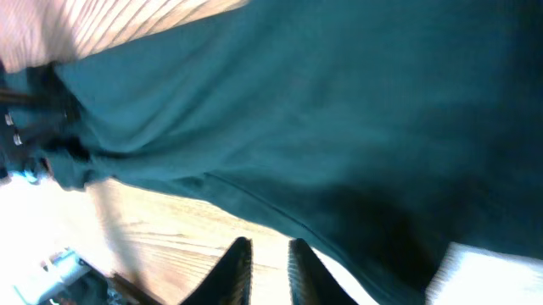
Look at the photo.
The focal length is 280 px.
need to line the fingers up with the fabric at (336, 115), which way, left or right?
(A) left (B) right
B
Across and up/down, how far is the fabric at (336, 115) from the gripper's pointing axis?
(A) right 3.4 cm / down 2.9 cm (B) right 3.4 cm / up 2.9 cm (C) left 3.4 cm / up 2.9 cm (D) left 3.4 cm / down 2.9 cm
B
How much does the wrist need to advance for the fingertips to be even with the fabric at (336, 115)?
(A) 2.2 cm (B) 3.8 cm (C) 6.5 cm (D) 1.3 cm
C
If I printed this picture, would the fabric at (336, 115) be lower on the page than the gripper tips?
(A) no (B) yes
A
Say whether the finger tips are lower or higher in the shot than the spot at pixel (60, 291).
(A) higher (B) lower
A
